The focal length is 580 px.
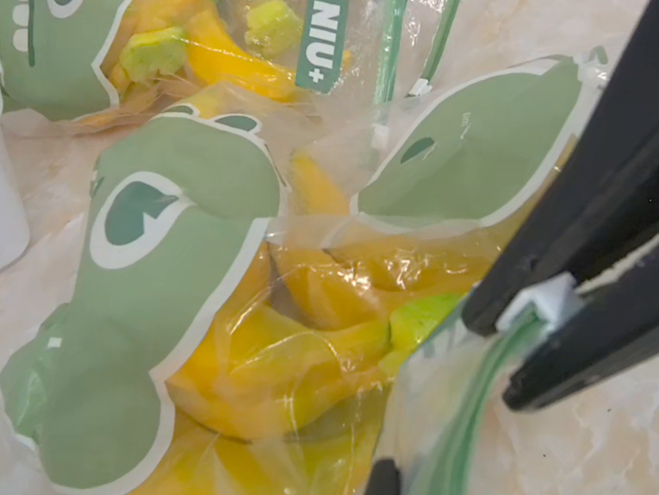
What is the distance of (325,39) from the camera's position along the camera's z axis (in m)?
0.340

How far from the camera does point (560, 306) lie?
0.091 meters

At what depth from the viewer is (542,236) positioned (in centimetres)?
8.7

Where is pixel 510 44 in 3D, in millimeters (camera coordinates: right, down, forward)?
(140, -146, 415)

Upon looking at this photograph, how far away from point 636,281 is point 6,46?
0.406m

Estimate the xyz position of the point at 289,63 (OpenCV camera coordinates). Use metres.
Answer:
(-0.023, -0.111, 0.365)

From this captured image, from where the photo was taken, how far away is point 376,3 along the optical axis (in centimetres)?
35.6

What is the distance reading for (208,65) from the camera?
37.1 centimetres

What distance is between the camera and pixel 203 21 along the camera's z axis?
0.373 meters

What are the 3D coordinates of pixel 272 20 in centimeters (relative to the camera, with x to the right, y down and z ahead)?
(-3.5, -13.9, 36.9)

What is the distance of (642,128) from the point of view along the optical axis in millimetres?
75

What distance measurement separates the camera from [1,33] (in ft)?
1.250

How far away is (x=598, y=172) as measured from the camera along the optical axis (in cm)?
8.0
